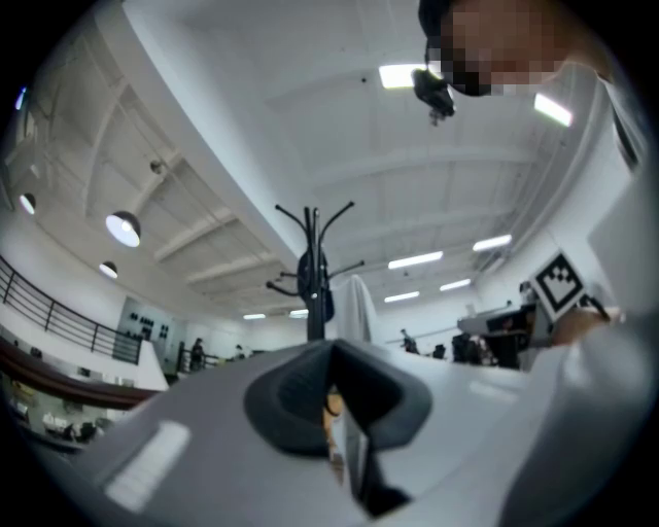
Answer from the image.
Q1. Guess how far point column 369, row 190 is from the lens. Round it. Say it as you would aloud.
A1. two hundred seventy-two centimetres

Q2. What's the distance from my viewpoint to point column 412, row 139? Round it. Say it as you would aloud.
A2. one hundred eighty-eight centimetres

Q3. depth of point column 206, row 212
Round it. Say it as you would aloud.
A3. two hundred sixty-seven centimetres

Q4. Report the depth value at point column 361, row 162. Round it. Say it as you would aloud.
A4. two hundred twenty-five centimetres

Q5. What's the distance from my viewpoint to point column 283, row 142? Round it. Say it as you would aloud.
A5. one hundred ninety-one centimetres

